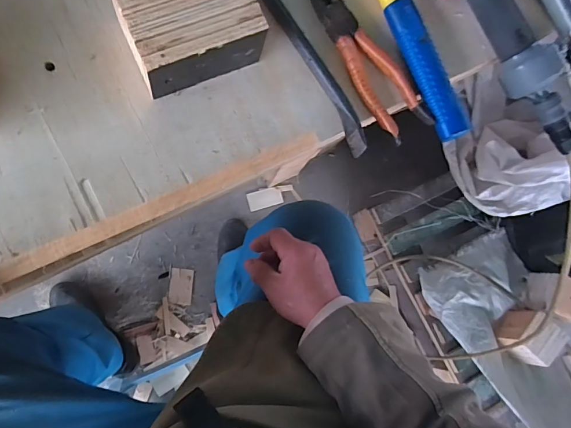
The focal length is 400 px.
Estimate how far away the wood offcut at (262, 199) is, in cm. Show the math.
Endpoints: (247, 203), (282, 193)
Real size ≈ 9.8 cm
Size in the image = √((282 - 247)² + (203 - 193)²) = 36 px
Distance from the camera = focal length · real size / size in the image = 400 · 9.8 / 36 = 108.9 cm
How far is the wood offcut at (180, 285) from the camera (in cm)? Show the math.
Endpoints: (183, 268), (178, 305)
Real size ≈ 10.0 cm
Size in the image = √((183 - 178)² + (305 - 268)²) = 37 px
Distance from the camera = focal length · real size / size in the image = 400 · 10.0 / 37 = 108.1 cm
